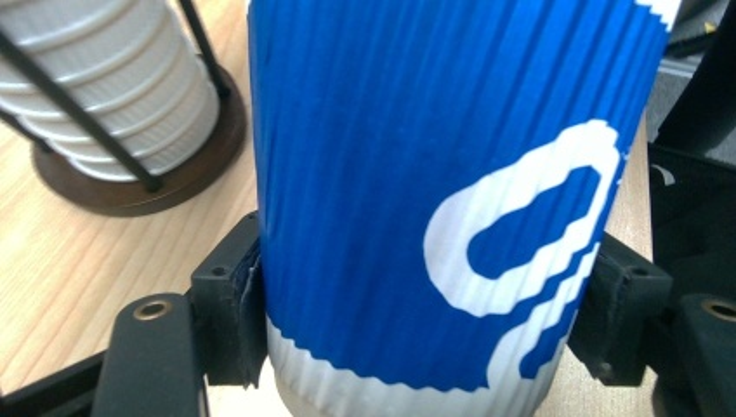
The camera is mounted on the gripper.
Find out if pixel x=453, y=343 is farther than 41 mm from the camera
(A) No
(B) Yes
(B) Yes
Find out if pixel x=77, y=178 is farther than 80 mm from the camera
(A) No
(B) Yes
(B) Yes
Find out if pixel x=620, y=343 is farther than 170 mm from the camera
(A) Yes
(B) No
(B) No
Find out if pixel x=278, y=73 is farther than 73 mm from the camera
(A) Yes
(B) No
(B) No
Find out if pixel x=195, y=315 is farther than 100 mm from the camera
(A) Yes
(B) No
(B) No
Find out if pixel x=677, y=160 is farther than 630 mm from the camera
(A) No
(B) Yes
(A) No
